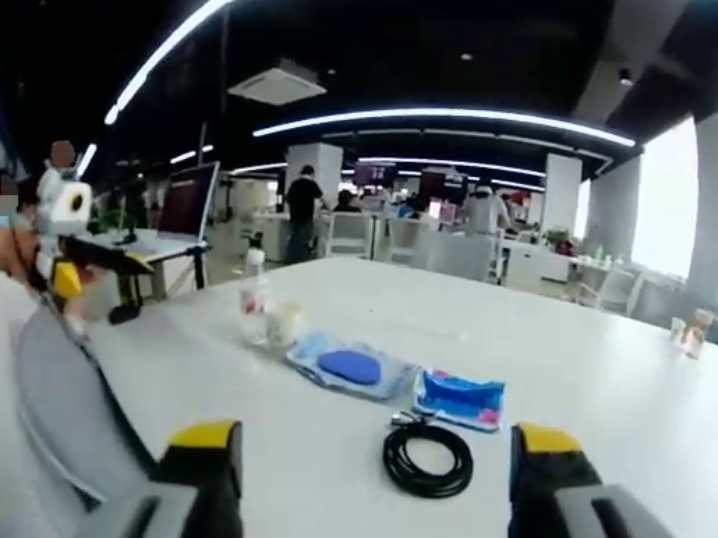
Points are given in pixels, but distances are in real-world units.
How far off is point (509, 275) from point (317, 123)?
168.73 inches

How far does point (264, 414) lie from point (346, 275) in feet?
2.571

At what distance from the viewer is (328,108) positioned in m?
4.412

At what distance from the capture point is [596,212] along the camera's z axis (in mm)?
4258

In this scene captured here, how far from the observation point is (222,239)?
5.120 m

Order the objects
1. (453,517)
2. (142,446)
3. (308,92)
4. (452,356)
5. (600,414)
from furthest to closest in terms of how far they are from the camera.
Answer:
(308,92) → (452,356) → (600,414) → (142,446) → (453,517)

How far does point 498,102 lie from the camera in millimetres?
3234

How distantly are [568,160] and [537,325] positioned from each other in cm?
548.6

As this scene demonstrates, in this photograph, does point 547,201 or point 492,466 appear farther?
point 547,201

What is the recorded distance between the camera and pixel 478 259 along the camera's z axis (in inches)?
56.80

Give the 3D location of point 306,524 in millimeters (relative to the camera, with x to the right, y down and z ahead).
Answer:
(-53, 233, 189)

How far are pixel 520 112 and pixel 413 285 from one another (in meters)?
3.760

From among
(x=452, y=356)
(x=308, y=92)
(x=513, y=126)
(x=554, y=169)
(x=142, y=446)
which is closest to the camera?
(x=142, y=446)

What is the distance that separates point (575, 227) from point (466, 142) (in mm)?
2730

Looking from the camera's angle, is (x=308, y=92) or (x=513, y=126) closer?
(x=308, y=92)

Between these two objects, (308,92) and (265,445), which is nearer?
(265,445)

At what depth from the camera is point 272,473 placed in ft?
0.814

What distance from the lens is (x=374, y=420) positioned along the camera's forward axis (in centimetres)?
35.2

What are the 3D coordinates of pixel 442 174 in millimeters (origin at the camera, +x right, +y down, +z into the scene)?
(1028, -1197, 3431)

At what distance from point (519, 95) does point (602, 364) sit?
372.6cm

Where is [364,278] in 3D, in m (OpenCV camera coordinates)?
(0.021, 0.033, 1.069)

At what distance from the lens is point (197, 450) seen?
7.1 cm

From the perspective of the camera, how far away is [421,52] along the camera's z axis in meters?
2.422
